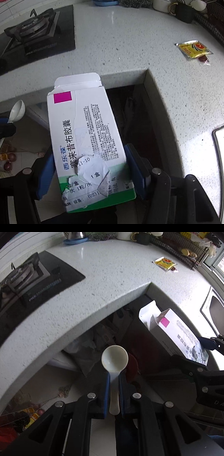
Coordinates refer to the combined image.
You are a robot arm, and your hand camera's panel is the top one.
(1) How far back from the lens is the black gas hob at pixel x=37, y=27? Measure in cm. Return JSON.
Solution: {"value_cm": 30.4}
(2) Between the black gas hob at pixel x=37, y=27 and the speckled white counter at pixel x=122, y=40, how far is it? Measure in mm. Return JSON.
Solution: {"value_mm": 301}
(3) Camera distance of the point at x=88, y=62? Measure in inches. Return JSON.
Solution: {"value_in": 9.4}
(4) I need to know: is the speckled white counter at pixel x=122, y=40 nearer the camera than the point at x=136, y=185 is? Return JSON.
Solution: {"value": false}
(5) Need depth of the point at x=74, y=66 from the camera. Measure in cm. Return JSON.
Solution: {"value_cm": 23.7}
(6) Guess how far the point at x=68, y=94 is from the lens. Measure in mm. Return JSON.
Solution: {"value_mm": 108}
